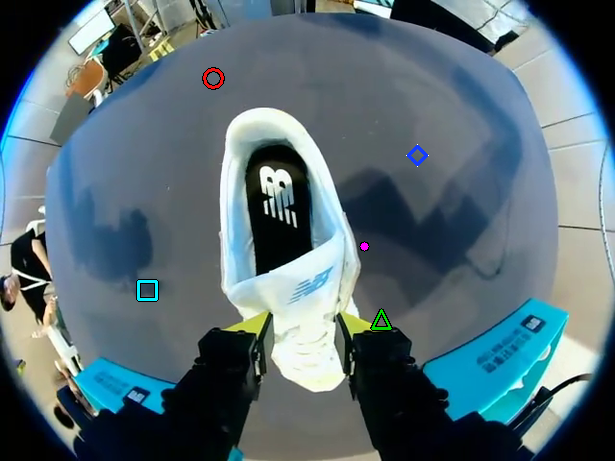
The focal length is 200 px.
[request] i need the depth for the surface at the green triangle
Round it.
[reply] around 23 cm
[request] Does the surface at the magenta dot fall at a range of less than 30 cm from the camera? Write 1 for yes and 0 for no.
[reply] 1
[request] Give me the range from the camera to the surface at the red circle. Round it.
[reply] around 21 cm
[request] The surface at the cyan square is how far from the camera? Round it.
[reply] around 23 cm
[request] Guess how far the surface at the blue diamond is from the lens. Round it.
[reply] around 22 cm
